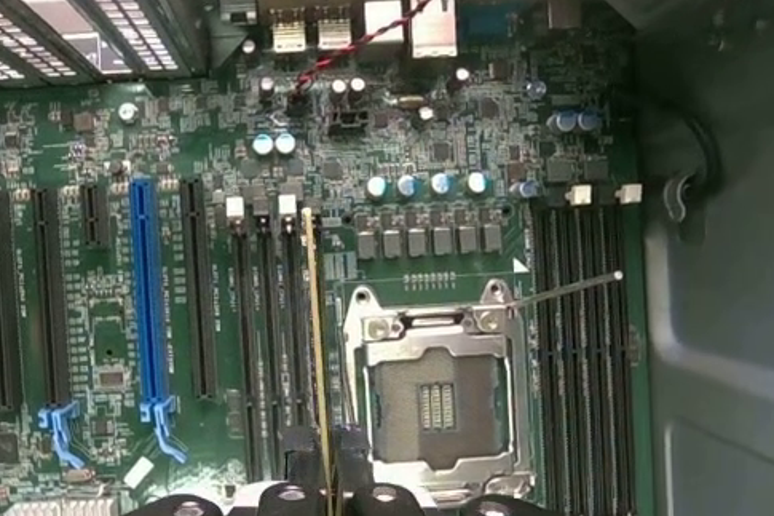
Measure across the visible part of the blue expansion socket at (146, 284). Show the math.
True size ~ 11.1 cm
Opposite edges: (134, 178), (165, 452)
Size in pixels = sqrt((165 - 134)**2 + (452 - 178)**2) = 276 px
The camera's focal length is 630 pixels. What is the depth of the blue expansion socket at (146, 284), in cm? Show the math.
Depth = focal length * true size / size in pixels = 630 * 11.1 / 276 = 25.3 cm
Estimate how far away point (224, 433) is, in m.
0.264
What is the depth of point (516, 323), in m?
0.263
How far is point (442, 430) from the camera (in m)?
0.262
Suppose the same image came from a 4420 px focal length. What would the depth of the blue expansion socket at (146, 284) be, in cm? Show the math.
Depth = focal length * true size / size in pixels = 4420 * 11.1 / 276 = 177.8 cm
